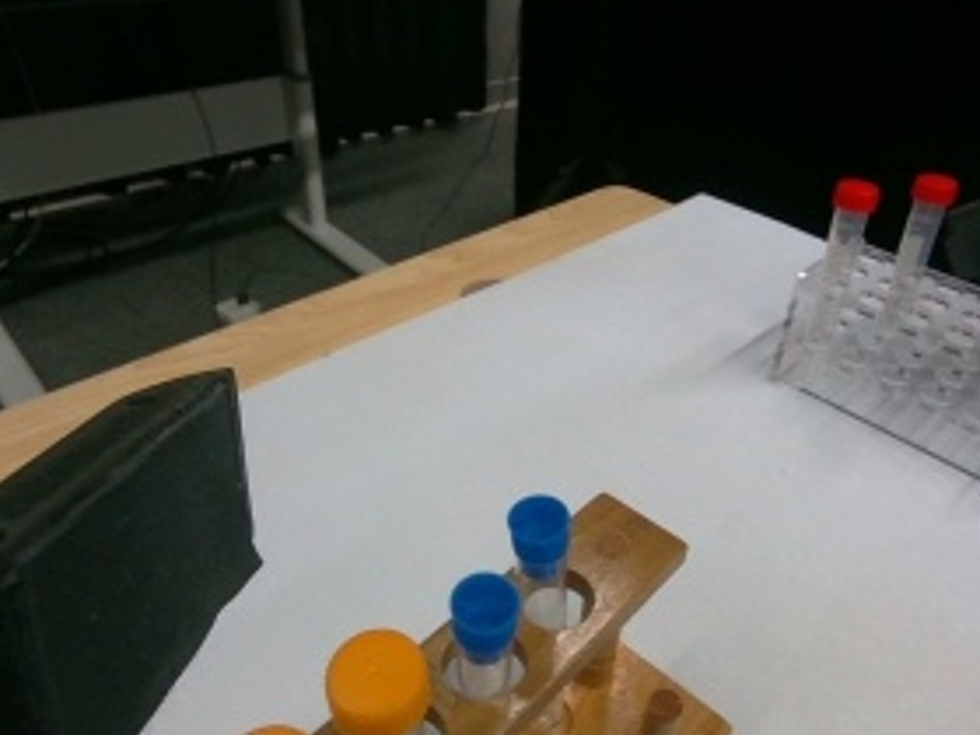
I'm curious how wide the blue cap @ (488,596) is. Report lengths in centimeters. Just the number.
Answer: 1.4
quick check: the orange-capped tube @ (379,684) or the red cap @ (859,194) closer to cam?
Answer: orange-capped tube
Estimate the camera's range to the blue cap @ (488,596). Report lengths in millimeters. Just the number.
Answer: 178
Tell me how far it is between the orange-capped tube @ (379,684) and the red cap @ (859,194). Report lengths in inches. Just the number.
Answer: 13.6
